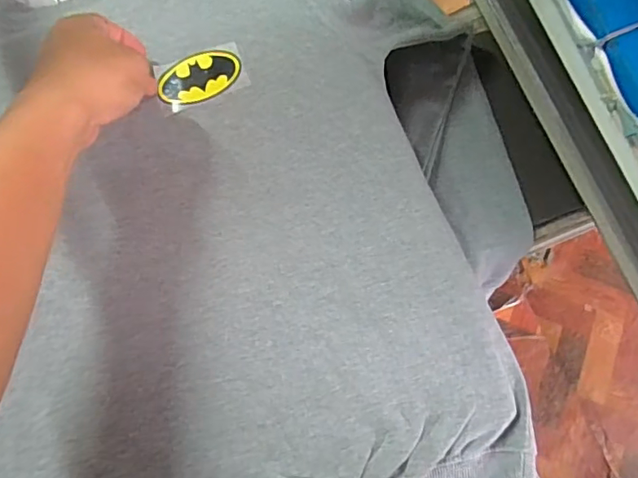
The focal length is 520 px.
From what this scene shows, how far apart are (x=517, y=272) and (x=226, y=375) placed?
1.019 m

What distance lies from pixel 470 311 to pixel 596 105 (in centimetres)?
17.3

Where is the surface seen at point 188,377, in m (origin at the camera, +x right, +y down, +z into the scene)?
(-0.101, 0.107, 0.397)

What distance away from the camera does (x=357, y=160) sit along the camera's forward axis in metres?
0.432

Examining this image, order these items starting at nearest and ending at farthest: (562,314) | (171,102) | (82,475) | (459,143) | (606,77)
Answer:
1. (606,77)
2. (82,475)
3. (171,102)
4. (459,143)
5. (562,314)

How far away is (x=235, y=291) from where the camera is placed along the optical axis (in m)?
0.411

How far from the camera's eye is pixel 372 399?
39.3 cm

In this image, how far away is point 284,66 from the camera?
17.77 inches

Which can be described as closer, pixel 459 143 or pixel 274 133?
pixel 274 133

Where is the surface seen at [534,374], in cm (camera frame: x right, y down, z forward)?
(51.1, 32.1, 122.4)

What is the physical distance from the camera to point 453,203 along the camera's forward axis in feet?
1.680

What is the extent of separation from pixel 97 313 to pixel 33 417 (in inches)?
3.54

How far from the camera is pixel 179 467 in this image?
38.2 cm

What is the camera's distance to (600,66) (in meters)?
0.336

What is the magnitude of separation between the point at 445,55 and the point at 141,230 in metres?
0.344

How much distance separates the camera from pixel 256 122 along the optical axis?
1.446 feet

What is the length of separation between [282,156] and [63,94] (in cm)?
17.8

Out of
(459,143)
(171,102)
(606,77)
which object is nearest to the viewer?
(606,77)

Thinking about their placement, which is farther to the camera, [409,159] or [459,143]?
[459,143]

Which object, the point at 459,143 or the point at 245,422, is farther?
the point at 459,143

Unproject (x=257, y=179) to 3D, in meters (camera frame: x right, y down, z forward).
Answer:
(-0.051, -0.049, 0.430)

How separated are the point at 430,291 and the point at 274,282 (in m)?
0.125

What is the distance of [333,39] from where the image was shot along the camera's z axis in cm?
45.7
